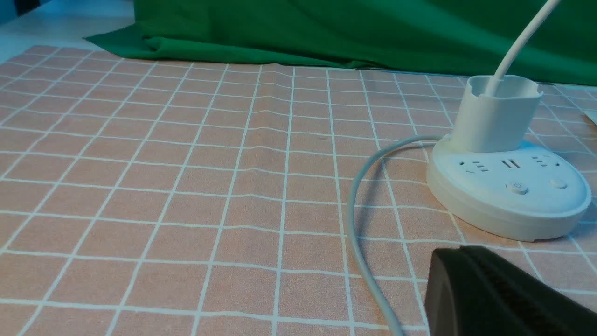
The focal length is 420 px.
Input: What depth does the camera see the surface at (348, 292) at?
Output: 0.287 m
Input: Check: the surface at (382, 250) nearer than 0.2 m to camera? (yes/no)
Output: No
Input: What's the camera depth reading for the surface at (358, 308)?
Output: 0.277 m
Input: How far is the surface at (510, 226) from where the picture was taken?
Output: 0.337 m
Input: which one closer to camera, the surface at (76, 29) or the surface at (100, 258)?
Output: The surface at (100, 258)
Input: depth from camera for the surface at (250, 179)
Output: 0.386 m
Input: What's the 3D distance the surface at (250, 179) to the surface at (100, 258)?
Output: 0.140 m
